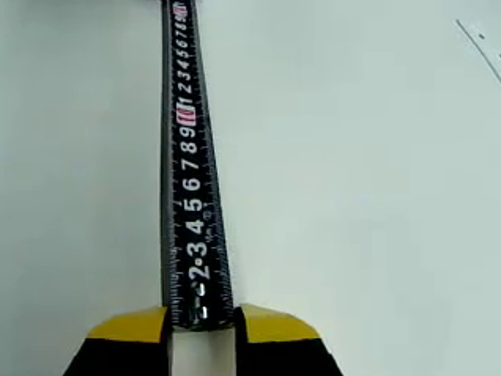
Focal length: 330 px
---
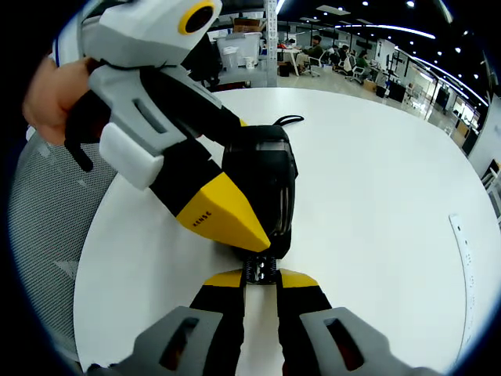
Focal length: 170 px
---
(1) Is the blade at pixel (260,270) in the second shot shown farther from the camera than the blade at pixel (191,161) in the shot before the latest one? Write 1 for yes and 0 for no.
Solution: 0
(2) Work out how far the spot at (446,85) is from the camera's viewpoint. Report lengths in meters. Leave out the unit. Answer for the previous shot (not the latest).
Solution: 0.234
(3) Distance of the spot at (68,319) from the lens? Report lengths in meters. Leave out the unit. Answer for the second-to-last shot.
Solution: 0.120
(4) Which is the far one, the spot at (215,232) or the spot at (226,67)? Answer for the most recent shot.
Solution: spot at (226,67)
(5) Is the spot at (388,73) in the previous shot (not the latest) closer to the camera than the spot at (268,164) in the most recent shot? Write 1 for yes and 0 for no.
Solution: 0
